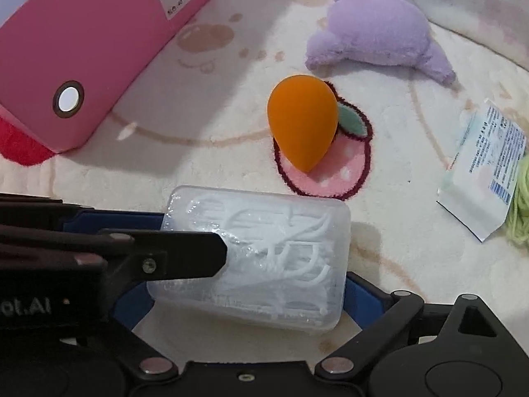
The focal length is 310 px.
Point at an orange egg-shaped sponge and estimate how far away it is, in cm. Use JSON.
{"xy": [301, 123], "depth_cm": 14.2}
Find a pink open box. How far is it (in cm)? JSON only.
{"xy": [82, 44], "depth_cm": 15.3}
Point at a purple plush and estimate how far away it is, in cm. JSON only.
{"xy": [375, 28], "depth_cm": 15.0}
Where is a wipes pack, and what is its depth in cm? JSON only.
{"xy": [482, 164], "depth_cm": 13.3}
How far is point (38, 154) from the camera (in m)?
0.193
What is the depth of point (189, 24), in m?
0.224
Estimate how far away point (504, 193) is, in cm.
12.3
